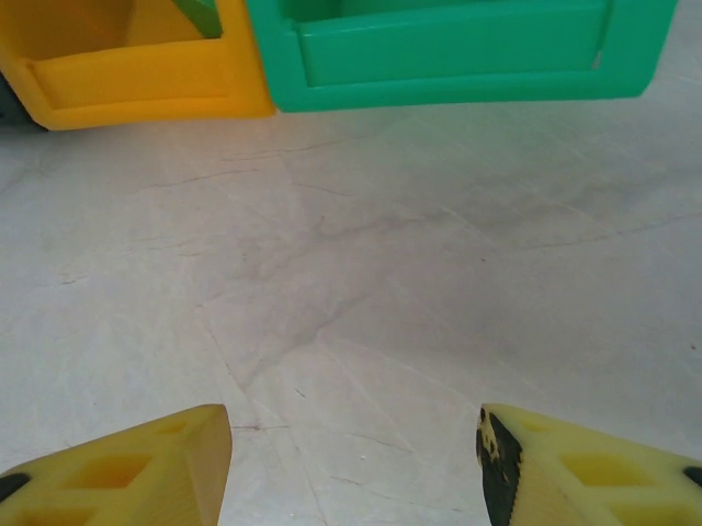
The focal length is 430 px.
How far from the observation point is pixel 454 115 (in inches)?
6.68

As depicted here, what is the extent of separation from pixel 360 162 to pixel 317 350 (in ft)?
0.257

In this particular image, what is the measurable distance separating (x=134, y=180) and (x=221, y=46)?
0.097 m

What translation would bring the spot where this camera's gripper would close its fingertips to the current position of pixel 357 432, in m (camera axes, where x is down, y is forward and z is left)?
(0.027, 0.067, -0.003)

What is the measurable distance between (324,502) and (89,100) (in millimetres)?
189

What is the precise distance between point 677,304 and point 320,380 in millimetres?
124

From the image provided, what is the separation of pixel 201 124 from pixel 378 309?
4.97 inches

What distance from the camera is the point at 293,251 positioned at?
181 millimetres

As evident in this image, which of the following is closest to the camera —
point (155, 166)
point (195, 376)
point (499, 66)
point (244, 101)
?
point (499, 66)

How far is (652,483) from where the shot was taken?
0.198ft

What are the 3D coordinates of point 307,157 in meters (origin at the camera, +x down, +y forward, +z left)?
(-0.046, 0.187, 0.016)

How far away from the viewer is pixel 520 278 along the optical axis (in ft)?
0.498

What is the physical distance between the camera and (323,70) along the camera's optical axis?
0.477 feet

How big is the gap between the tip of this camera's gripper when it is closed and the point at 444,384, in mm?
70

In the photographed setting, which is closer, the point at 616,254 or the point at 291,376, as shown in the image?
the point at 616,254

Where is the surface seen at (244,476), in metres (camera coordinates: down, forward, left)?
(0.084, 0.170, 0.040)

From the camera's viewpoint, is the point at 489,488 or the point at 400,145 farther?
the point at 400,145

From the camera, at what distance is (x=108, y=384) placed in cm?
19.8

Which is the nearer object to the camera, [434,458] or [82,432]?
[434,458]

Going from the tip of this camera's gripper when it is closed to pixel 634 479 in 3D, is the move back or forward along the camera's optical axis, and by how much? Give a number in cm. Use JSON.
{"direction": "back", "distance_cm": 2.8}

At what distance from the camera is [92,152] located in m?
0.227

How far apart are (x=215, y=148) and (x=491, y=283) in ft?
0.453

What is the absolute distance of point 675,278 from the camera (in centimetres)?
13.7

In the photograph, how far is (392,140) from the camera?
176 mm

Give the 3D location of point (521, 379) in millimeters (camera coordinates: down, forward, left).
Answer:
(39, 146, -60)

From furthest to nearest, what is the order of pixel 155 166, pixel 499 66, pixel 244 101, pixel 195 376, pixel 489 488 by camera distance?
pixel 155 166, pixel 195 376, pixel 244 101, pixel 499 66, pixel 489 488

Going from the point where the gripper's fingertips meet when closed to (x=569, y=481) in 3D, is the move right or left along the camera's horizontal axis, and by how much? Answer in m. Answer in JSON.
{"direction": "right", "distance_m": 0.030}
